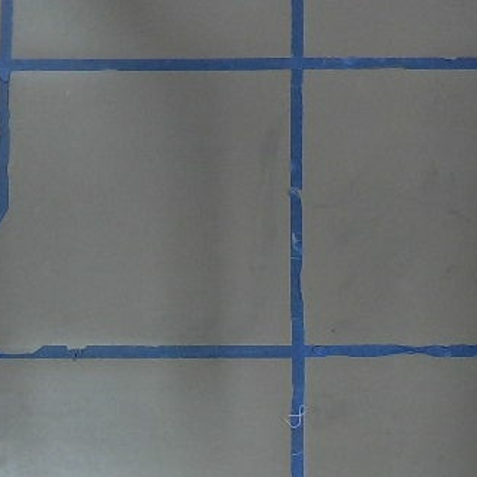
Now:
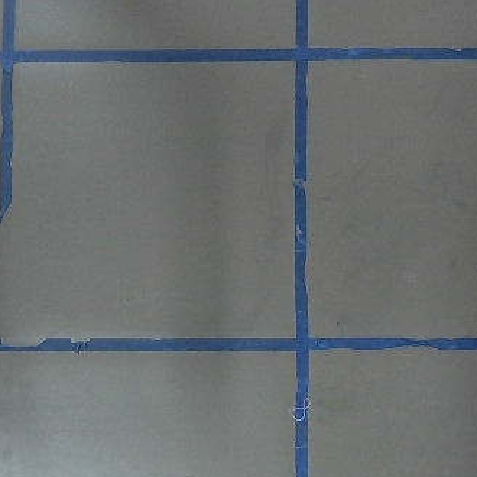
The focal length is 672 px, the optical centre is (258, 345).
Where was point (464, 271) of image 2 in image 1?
[459, 278]
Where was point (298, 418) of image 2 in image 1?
[294, 425]
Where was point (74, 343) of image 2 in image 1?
[70, 350]
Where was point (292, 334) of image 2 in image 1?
[288, 341]
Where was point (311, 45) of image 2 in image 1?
[306, 54]
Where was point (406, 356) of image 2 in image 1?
[402, 363]
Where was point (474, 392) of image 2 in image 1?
[469, 399]
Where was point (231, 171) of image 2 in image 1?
[227, 179]
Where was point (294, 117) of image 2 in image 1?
[289, 126]
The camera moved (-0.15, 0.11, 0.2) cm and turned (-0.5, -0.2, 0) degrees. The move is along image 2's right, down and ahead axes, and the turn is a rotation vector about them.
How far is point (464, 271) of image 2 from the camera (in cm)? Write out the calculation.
In image 1: (459, 278)
Lens distortion: small
Without the rotation = (459, 278) rotated by (0.5, 0.2, 0) degrees = (462, 272)
Shift in x = 462 - 464 = -2 px, too small to triangulate
Depth by eye: about 55.1 cm
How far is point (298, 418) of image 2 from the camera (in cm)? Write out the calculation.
In image 1: (294, 425)
Lens distortion: small
Without the rotation = (294, 425) rotated by (0.5, 0.2, 0) degrees = (296, 419)
Shift in x = 296 - 298 = -2 px, too small to triangulate
Depth by eye: about 55.1 cm
